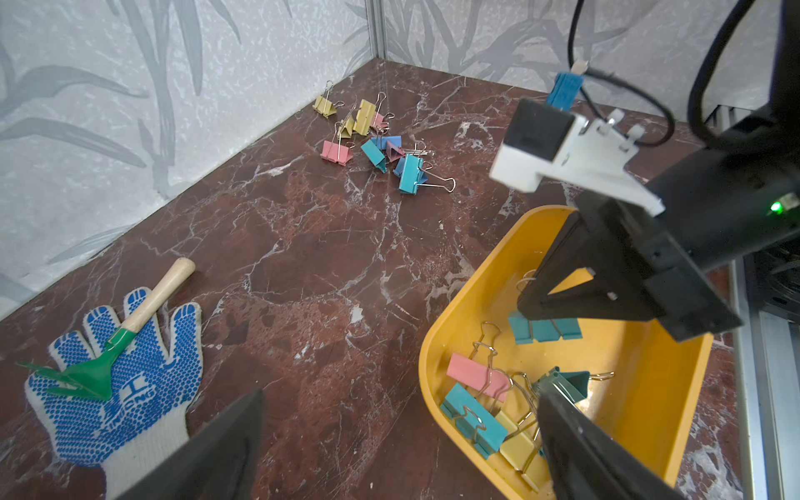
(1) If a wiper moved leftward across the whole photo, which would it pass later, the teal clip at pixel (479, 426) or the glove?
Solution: the glove
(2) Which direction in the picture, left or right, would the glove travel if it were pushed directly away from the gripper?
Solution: left
